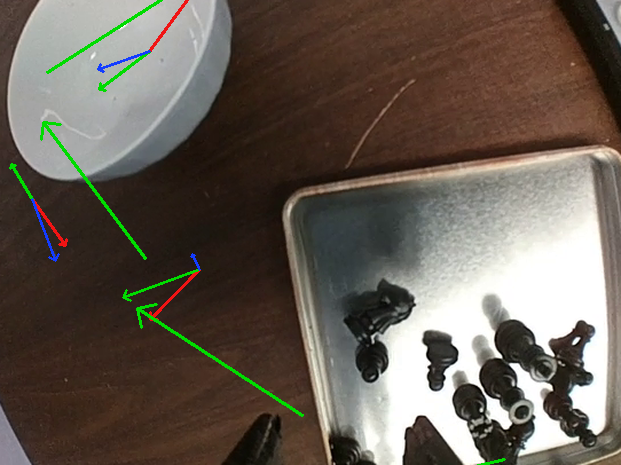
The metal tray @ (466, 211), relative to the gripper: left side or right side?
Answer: right
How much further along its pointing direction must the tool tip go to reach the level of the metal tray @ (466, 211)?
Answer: 4.0 inches
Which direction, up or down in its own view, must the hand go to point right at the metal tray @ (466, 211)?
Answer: up
